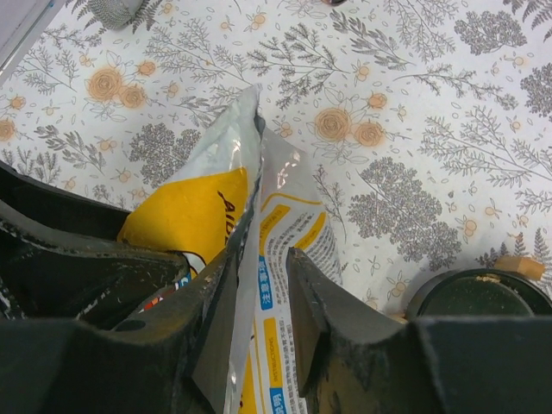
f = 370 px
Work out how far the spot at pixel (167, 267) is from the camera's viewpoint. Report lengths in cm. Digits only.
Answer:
19.7
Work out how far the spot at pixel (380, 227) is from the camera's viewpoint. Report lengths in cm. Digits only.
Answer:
39.7
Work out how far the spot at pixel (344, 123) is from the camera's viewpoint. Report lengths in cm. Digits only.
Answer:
41.7
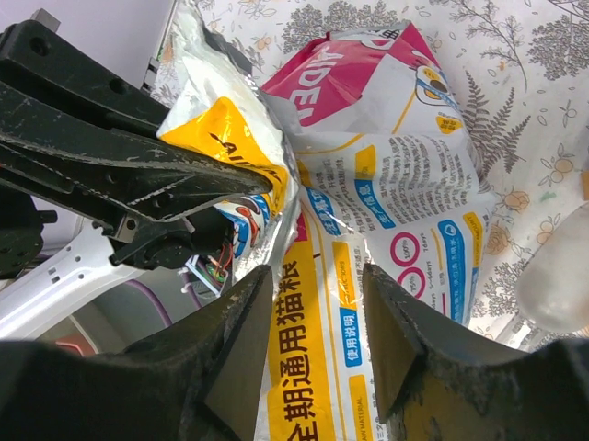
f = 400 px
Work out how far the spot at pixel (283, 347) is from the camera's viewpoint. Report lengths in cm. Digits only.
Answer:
21.3
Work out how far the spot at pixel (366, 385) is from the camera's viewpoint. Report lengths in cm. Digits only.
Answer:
21.7
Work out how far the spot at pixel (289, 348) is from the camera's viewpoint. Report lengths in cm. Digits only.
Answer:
21.4
